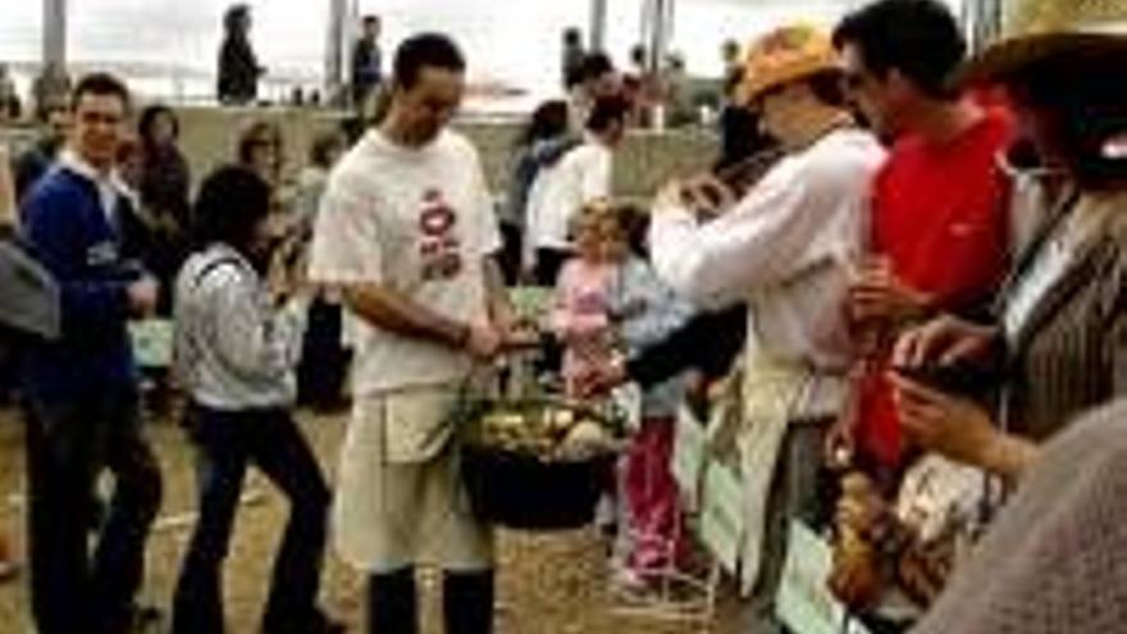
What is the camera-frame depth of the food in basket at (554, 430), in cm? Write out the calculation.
Opposite edges: (475, 416), (620, 449)
Physical span across the line of sight ~ 33.5 cm
Span in the image = sqrt((620 - 475)**2 + (449 - 416)**2) = 149 px
Focal length ~ 2390 px
Distance = focal length * physical span / span in the image = 2390 * 33.5 / 149 = 537.3 cm
